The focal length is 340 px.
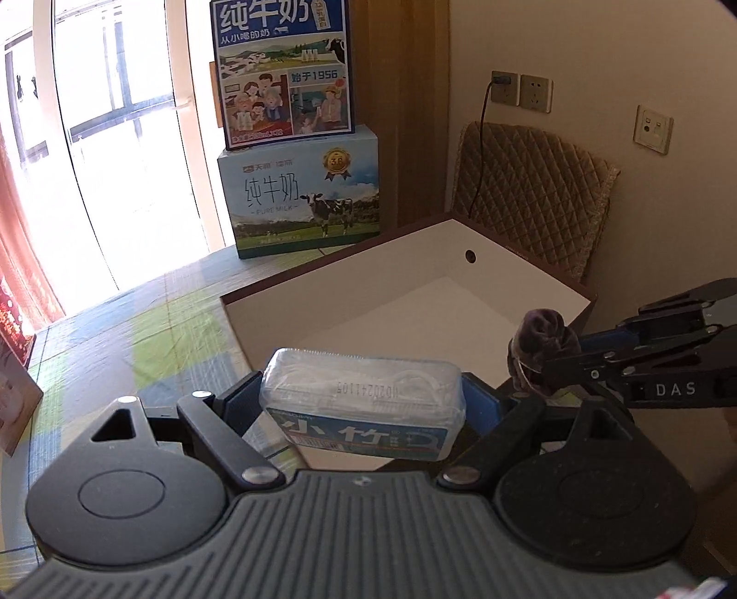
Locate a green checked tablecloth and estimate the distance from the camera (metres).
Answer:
[152,341], 0.462 metres

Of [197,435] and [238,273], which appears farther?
[238,273]

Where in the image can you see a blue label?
(362, 437)

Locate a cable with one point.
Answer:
(499, 80)

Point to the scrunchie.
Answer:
(541, 341)

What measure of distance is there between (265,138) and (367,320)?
1.171 feet

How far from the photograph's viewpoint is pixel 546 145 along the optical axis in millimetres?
651

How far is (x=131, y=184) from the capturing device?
1.301 metres

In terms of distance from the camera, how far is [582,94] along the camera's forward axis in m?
0.554

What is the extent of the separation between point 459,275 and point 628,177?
48.2 centimetres

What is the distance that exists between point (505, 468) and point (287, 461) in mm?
314

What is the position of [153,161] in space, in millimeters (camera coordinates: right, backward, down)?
(-988, -1321, -626)

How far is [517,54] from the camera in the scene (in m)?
0.626

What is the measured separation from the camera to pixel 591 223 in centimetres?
61.2

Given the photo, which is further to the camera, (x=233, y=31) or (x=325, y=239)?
(x=325, y=239)

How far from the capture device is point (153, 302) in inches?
21.18

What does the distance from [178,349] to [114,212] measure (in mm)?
1328

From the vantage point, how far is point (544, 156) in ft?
2.182

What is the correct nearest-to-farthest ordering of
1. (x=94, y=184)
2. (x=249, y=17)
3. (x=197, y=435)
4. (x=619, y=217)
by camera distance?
1. (x=197, y=435)
2. (x=249, y=17)
3. (x=619, y=217)
4. (x=94, y=184)

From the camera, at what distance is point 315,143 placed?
1.740 feet

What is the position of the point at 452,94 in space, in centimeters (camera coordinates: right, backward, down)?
(25.8, -83.9, -56.6)
